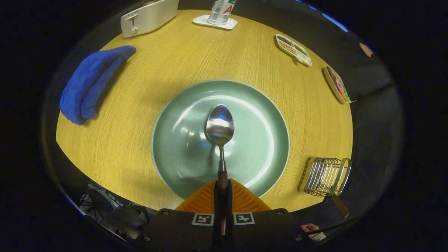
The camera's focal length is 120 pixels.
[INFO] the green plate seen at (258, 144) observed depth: 7.3 in
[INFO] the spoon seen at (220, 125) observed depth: 6.5 in
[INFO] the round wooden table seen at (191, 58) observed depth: 7.8 in
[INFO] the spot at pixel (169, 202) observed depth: 5.5 in
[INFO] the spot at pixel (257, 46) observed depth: 10.2 in
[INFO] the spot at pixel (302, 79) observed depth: 11.0 in
